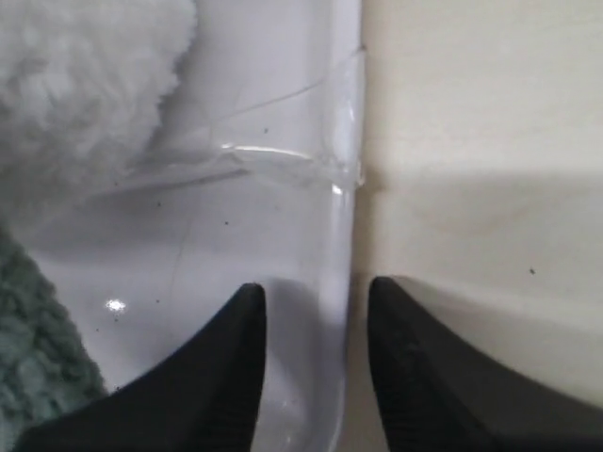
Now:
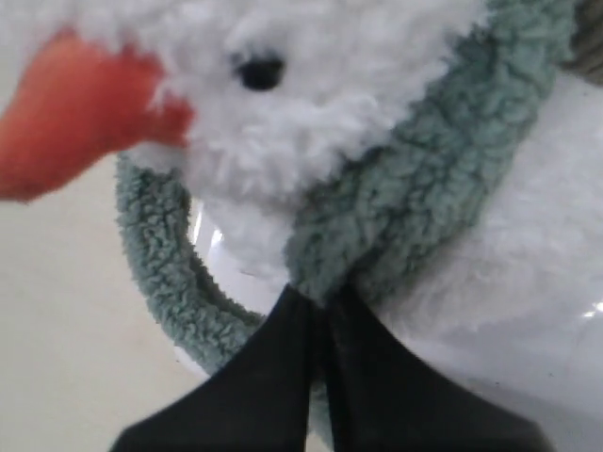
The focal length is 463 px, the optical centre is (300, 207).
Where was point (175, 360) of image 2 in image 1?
out of view
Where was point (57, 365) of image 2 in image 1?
out of view
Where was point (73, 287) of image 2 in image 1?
out of view
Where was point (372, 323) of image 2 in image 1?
on the gripper
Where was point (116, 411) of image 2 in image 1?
out of view
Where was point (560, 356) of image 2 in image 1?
[152, 276]
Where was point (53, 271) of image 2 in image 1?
out of view
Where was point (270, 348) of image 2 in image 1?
on the gripper
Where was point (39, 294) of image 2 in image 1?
out of view
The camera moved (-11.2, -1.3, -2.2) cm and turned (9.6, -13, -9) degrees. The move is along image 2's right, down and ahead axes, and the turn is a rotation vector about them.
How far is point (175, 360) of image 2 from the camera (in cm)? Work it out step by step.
Same point in image 1: out of view, so can't triangulate
Estimated depth ≈ 27.7 cm
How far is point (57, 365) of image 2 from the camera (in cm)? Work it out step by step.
Same point in image 1: out of view, so can't triangulate
Estimated depth ≈ 33.8 cm
